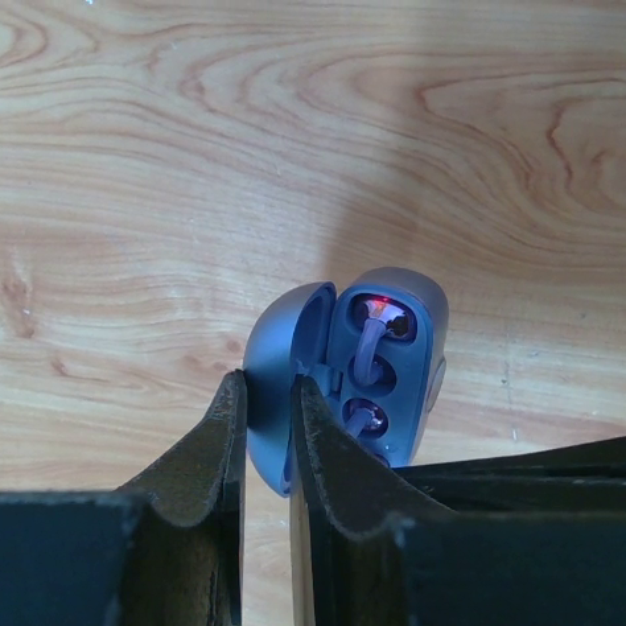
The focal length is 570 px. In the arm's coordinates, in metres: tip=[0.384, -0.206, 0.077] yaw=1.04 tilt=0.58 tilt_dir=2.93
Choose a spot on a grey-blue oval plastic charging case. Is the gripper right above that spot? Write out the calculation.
Grey-blue oval plastic charging case: pixel (303, 340)
Where the gripper would land: (307, 312)
Error right in the image: about 0.009 m
Error up in the image: about 0.017 m (as if seen from straight overhead; perspective puts the point's pixel below the landing spot)
Image right, in the arm's axes = (cos(yaw), sin(yaw)) = (cos(1.04), sin(1.04)) = (0.506, 0.862)
Image up, in the arm's axes = (-sin(yaw), cos(yaw)) = (-0.862, 0.506)
Move = error right * image right + error up * image up = 0.009 * (0.506, 0.862) + 0.017 * (-0.862, 0.506) = (-0.010, 0.016) m
Target = tip + move = (0.384, -0.206) + (-0.010, 0.016) = (0.374, -0.190) m
Distance to move = sqrt((-0.010)^2 + 0.016^2) = 0.019 m
Lined up (within 0.02 m)? 0.019 < 0.02, so yes
